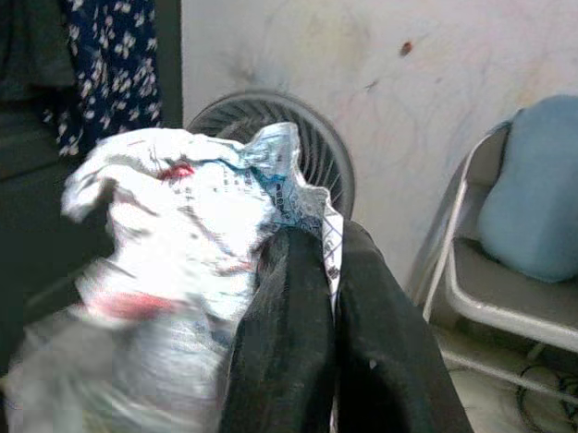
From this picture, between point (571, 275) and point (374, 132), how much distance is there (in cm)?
60.7

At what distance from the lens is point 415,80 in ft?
3.280

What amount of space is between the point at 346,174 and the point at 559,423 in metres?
0.924

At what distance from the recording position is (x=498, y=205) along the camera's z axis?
2.989ft

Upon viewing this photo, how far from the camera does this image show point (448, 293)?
0.816m

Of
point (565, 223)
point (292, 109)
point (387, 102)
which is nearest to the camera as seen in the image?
point (292, 109)

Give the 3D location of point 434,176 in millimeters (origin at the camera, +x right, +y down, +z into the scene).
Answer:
(419, -114, 1068)

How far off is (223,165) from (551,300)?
3.100ft

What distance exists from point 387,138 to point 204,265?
105.3 centimetres

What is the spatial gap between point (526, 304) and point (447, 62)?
2.034 feet

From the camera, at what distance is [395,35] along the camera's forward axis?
97.7cm

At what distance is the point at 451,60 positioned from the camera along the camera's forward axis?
954mm

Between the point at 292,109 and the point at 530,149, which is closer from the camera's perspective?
the point at 292,109

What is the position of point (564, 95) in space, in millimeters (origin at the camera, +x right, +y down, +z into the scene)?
(671, -295, 897)

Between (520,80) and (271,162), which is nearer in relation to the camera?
(271,162)

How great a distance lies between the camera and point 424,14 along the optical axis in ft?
3.072

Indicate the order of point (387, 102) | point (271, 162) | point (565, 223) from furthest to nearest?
point (387, 102)
point (565, 223)
point (271, 162)

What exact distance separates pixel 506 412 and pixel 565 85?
82.2 centimetres

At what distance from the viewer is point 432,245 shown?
1.137 meters

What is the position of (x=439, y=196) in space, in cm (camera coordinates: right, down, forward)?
(44.0, -5.9, 108.2)

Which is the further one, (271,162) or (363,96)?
(363,96)

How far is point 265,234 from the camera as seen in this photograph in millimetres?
100

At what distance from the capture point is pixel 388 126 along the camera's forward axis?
41.97 inches
